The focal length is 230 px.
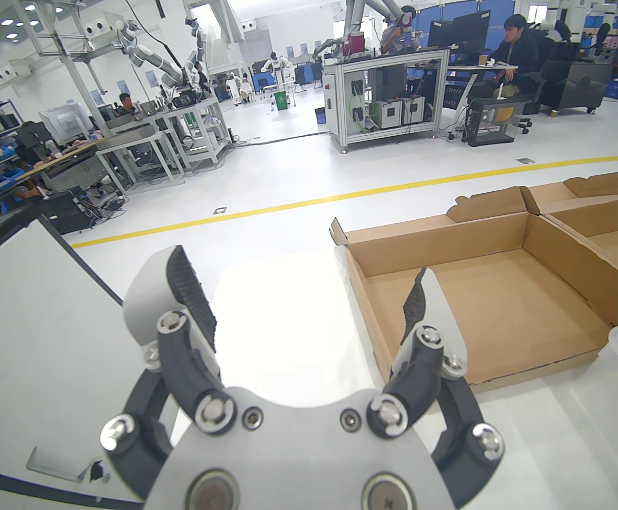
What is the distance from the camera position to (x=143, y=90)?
4.00 metres

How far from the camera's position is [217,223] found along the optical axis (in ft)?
6.90

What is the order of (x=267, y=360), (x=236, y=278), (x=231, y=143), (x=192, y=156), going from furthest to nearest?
(x=231, y=143), (x=192, y=156), (x=236, y=278), (x=267, y=360)

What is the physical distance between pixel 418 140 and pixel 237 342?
329.4 cm

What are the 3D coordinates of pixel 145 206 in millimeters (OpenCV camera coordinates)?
(-1931, -635, 2788)

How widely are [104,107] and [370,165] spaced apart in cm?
435.9

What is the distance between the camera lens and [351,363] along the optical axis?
0.30 meters

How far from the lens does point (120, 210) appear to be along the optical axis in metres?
2.83

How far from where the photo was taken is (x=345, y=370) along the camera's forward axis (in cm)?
29.7

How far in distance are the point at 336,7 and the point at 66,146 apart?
5996mm

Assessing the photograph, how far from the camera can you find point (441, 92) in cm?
257.4

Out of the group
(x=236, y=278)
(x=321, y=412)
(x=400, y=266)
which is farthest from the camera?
(x=236, y=278)

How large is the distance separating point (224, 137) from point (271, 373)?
455.1cm

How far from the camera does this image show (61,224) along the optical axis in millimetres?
2558

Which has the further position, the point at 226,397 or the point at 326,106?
the point at 326,106

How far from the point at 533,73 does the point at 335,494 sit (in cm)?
395.4

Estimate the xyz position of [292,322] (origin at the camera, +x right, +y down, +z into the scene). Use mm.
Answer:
(-13, 102, 363)

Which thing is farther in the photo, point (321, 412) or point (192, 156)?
point (192, 156)

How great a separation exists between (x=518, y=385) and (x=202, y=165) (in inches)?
160.94

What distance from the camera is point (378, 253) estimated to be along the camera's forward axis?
1.277 feet

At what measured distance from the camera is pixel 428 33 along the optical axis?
2690 millimetres

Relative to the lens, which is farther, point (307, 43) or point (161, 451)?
point (307, 43)

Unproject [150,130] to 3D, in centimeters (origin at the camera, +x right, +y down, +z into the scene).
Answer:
(-213.2, -180.3, 314.2)
